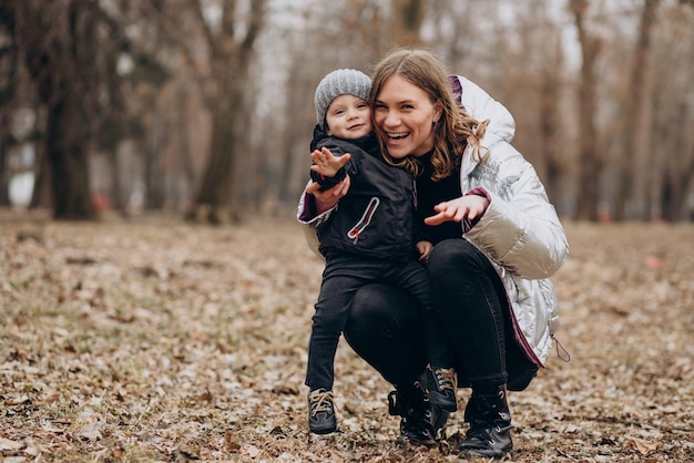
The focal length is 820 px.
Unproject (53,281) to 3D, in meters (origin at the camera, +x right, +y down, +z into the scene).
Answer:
(-2.58, 0.44, 7.20)

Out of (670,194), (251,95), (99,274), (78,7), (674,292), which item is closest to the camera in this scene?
(99,274)

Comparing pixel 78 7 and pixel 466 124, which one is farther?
pixel 78 7

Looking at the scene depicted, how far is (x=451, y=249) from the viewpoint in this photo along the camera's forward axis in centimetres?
328

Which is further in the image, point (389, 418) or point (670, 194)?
point (670, 194)

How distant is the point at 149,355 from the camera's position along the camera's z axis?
5410 mm

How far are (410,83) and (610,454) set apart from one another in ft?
6.17

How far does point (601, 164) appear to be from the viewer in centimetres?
2612

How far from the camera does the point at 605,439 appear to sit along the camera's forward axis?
12.9ft

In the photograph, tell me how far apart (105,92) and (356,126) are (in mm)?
11127

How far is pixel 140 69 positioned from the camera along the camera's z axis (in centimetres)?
1559

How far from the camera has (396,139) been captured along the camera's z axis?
3521 millimetres

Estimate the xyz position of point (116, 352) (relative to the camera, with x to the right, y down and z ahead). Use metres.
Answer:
(-1.50, 0.79, 5.32)

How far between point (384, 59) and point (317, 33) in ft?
45.1

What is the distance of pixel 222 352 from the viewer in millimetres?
5777

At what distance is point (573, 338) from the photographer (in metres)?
7.34

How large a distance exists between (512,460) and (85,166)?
12.7m

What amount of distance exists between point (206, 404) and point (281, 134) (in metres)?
38.0

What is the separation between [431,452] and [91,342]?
2.90m

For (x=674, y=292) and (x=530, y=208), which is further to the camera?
(x=674, y=292)

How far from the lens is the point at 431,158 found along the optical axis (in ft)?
11.7

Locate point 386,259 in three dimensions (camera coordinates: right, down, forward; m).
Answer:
(0.17, 0.12, 3.44)

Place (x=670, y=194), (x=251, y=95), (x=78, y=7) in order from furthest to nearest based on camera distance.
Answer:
(x=670, y=194) > (x=251, y=95) > (x=78, y=7)
